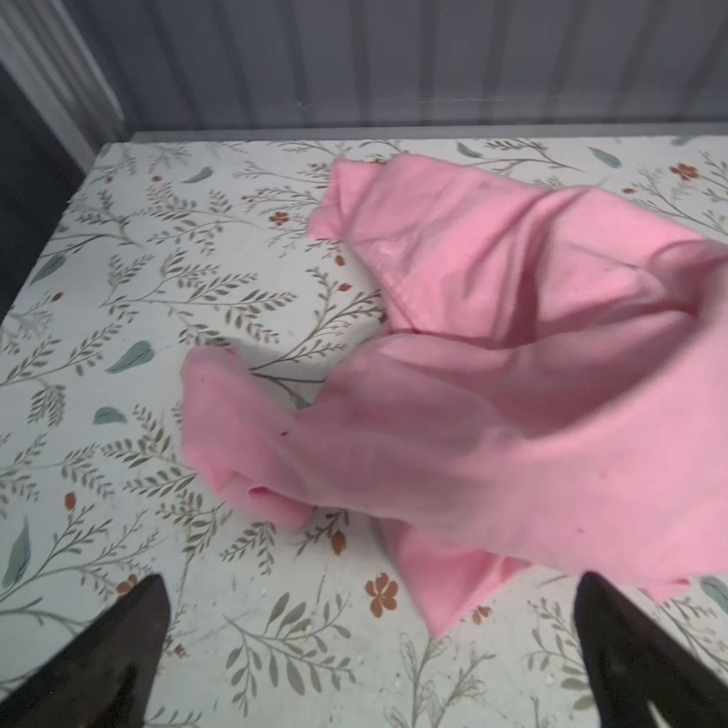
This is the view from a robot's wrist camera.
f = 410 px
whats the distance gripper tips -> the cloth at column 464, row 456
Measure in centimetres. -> 5.5
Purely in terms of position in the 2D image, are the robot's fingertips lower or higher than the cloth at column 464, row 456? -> lower
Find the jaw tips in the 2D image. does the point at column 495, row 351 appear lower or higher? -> higher
